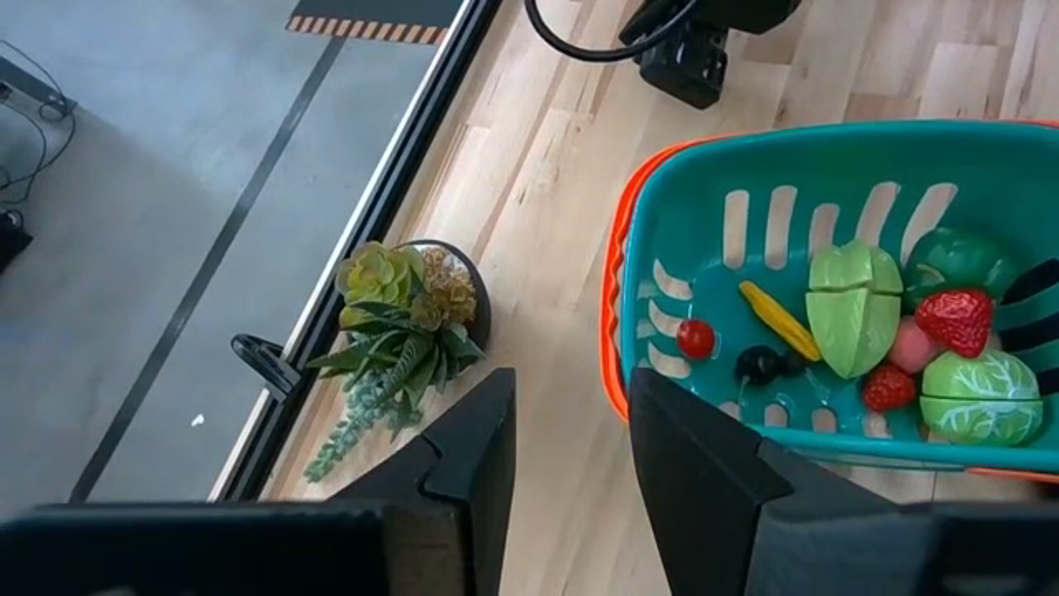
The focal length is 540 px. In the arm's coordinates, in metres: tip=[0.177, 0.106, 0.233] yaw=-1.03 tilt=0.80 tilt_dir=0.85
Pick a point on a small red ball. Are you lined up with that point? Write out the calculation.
Small red ball: pixel (697, 340)
Where the gripper would land, going straight down: (676, 484)
Gap right in the picture ≈ 0.024 m
Gap up in the picture ≈ 0.085 m
Picture right, in the arm's axes = (cos(yaw), sin(yaw)) = (cos(-1.03), sin(-1.03)) = (0.515, -0.857)
Picture up, in the arm's axes = (-sin(yaw), cos(yaw)) = (0.857, 0.515)
Move = gap right × picture right + gap up × picture up = 0.024 × (0.515, -0.857) + 0.085 × (0.857, 0.515) = (0.085, 0.023) m
Goal = tip + move = (0.177, 0.106) + (0.085, 0.023) = (0.262, 0.129) m
Distance to move = √(0.085² + 0.023²) = 0.088 m
Lined up (within 0.02 m)? 0.088 ≥ 0.02, so no
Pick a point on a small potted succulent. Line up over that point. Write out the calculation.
Small potted succulent: pixel (414, 317)
Where the gripper would land, going straight down: (676, 484)
Gap right in the picture ≈ -0.126 m
Gap up in the picture ≈ 0.086 m
Picture right, in the arm's axes = (cos(yaw), sin(yaw)) = (cos(-1.03), sin(-1.03)) = (0.515, -0.857)
Picture up, in the arm's axes = (-sin(yaw), cos(yaw)) = (0.857, 0.515)
Move = gap right × picture right + gap up × picture up = -0.126 × (0.515, -0.857) + 0.086 × (0.857, 0.515) = (0.009, 0.152) m
Goal = tip + move = (0.177, 0.106) + (0.009, 0.152) = (0.186, 0.258) m
Distance to move = √(0.009² + 0.152²) = 0.152 m
Lined up before moving (within 0.02 m)? 0.152 ≥ 0.02, so no
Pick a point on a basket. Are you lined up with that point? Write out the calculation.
Basket: pixel (737, 201)
Where the gripper would land, going straight down: (676, 484)
Gap right in the picture ≈ 0.058 m
Gap up in the picture ≈ 0.160 m
Picture right, in the arm's axes = (cos(yaw), sin(yaw)) = (cos(-1.03), sin(-1.03)) = (0.515, -0.857)
Picture up, in the arm's axes = (-sin(yaw), cos(yaw)) = (0.857, 0.515)
Move = gap right × picture right + gap up × picture up = 0.058 × (0.515, -0.857) + 0.160 × (0.857, 0.515) = (0.167, 0.033) m
Goal = tip + move = (0.177, 0.106) + (0.167, 0.033) = (0.344, 0.139) m
Distance to move = √(0.167² + 0.033²) = 0.170 m
Lined up (within 0.02 m)? 0.170 ≥ 0.02, so no
